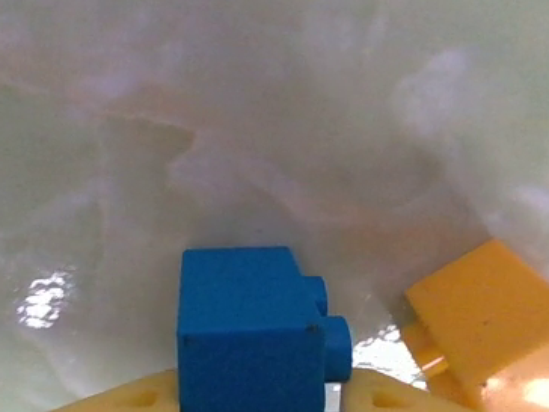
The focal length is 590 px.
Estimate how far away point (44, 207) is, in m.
0.104
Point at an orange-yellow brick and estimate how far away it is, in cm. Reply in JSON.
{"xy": [525, 364], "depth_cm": 8.2}
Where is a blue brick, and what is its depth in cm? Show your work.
Position in the image: (249, 379)
Opposite edges: (178, 394), (325, 394)
Span in the image = 325 - 178 = 147 px
True span ≈ 1.9 cm
Depth = focal length × true span / span in the image = 590 × 1.9 / 147 = 7.6 cm
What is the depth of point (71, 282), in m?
0.107
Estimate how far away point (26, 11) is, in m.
0.097
